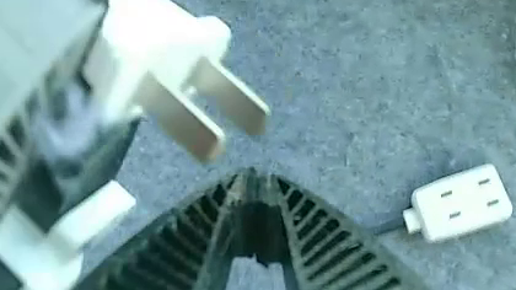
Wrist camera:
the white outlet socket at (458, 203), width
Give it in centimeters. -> approximately 3.2 centimeters
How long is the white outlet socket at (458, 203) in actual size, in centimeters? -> approximately 5.8 centimeters
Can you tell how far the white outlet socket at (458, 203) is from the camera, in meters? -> approximately 0.306 meters
